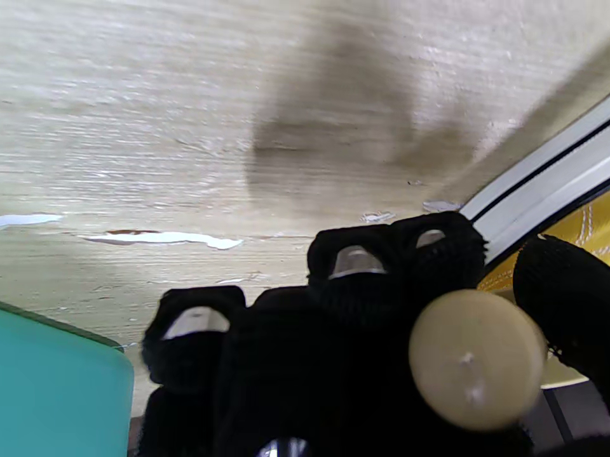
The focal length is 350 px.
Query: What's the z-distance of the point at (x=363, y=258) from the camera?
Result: roughly 8.7 cm
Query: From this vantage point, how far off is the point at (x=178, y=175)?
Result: roughly 12.5 cm
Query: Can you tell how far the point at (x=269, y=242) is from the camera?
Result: roughly 16.5 cm
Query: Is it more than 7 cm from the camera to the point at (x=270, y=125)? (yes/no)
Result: yes
